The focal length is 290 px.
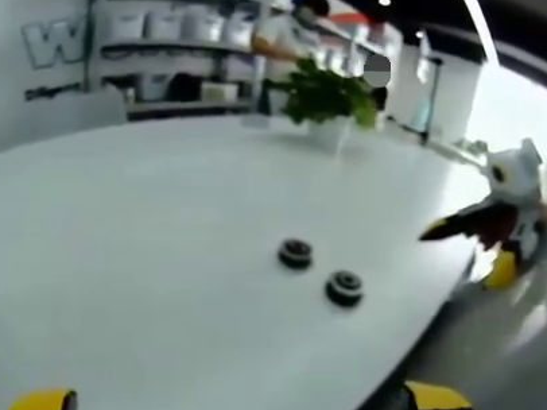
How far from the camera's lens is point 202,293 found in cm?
27.3

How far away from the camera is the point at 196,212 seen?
0.424 metres

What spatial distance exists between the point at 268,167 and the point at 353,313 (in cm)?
45.0

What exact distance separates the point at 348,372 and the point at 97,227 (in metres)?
0.364

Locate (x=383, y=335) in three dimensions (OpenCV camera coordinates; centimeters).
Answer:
(11.9, 12.8, 26.0)

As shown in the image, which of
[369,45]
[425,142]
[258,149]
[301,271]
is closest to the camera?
[301,271]

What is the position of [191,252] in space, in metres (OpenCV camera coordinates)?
(-0.098, 0.056, 0.330)

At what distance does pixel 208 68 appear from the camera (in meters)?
2.769

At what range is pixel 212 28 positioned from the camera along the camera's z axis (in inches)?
80.45

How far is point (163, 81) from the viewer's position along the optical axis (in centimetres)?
217.1

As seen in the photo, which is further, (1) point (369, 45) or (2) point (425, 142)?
(1) point (369, 45)

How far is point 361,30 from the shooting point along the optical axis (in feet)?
10.525

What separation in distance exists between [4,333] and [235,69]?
3249 mm

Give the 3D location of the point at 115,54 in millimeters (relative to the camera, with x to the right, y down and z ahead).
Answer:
(-1344, -1457, 2073)

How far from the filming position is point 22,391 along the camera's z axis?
12.1cm

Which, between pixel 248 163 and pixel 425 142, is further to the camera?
pixel 425 142

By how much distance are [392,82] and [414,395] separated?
218.84 inches

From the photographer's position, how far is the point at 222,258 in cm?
33.2

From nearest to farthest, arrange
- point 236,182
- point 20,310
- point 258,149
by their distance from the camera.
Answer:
point 20,310 → point 236,182 → point 258,149

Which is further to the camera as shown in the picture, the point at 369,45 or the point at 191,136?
the point at 369,45

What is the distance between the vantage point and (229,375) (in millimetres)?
194

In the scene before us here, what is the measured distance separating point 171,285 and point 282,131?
97.2 centimetres

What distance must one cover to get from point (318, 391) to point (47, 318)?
0.260 meters
